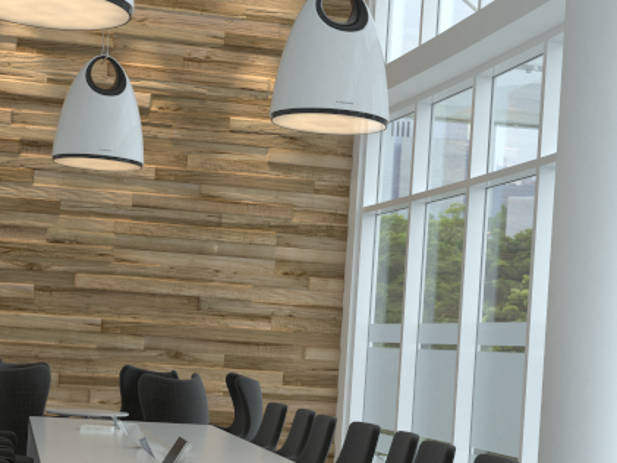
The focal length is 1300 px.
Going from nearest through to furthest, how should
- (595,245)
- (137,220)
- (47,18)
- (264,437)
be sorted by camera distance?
(47,18) → (595,245) → (264,437) → (137,220)

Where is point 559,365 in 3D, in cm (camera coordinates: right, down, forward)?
(170, 91, 876)

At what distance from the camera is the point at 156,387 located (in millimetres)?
11208

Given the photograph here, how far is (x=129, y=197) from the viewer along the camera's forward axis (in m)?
15.5

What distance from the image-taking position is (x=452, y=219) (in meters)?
13.6

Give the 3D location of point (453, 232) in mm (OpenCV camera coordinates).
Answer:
(1503, 14, 13495)

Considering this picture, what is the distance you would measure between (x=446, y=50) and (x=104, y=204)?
4895 mm

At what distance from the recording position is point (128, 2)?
267 inches

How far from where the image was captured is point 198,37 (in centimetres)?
1586

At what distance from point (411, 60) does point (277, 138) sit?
2817 mm

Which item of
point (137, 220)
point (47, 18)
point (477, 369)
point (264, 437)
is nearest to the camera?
point (47, 18)

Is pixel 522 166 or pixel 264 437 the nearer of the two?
pixel 264 437

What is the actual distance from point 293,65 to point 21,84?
22.3 feet

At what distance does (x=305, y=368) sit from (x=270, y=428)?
530 centimetres

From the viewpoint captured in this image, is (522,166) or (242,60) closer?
(522,166)

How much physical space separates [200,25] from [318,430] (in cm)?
803

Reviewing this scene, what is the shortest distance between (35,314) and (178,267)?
1760 millimetres

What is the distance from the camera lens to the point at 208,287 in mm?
15611

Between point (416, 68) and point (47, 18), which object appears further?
point (416, 68)

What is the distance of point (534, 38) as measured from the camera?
11.6 meters

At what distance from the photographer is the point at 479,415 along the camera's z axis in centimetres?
1240

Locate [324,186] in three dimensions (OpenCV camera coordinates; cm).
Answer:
(20, -54, 1602)

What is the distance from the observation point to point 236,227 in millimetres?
15757
